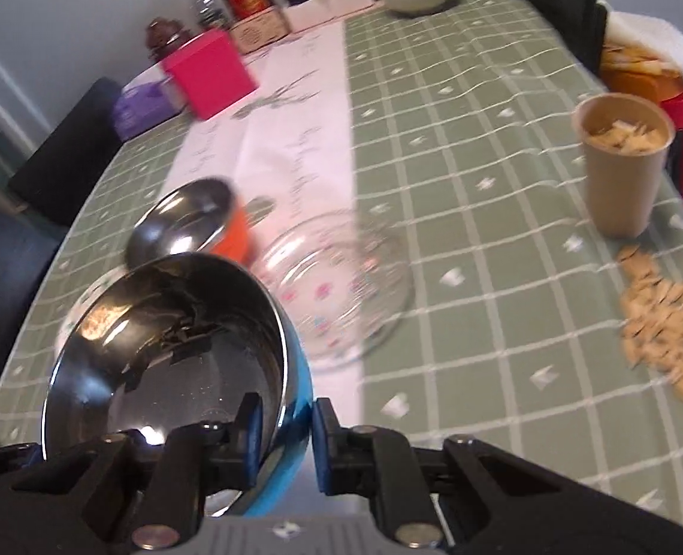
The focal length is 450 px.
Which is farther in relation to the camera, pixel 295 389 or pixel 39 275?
pixel 39 275

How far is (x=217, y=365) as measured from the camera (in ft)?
0.581

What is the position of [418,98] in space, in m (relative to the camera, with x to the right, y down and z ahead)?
(0.096, -0.214, 0.507)

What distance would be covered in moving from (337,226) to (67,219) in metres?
0.571

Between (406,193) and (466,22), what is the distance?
407 mm

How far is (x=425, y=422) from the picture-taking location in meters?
0.267

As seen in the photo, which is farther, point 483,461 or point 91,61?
point 91,61

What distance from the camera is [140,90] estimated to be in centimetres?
76.3

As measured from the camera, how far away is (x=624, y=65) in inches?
25.53

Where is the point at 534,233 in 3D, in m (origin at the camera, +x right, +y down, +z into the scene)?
(0.149, -0.035, 0.323)

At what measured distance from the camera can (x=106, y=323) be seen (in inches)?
7.04

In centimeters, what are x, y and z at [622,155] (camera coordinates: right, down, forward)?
(17.6, -7.6, 23.2)

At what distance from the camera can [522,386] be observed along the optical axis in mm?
256

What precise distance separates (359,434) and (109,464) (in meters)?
0.055

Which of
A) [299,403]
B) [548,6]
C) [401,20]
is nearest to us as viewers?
[299,403]

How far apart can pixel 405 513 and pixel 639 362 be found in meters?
0.246

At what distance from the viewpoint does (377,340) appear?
31.8cm

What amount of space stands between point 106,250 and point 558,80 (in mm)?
615

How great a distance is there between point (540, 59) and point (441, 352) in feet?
1.333

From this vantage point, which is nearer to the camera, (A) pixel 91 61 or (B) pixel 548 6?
(B) pixel 548 6

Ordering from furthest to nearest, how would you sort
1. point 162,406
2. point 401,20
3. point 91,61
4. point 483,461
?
point 91,61, point 401,20, point 162,406, point 483,461

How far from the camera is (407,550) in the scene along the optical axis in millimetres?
52

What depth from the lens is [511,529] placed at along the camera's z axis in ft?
0.185
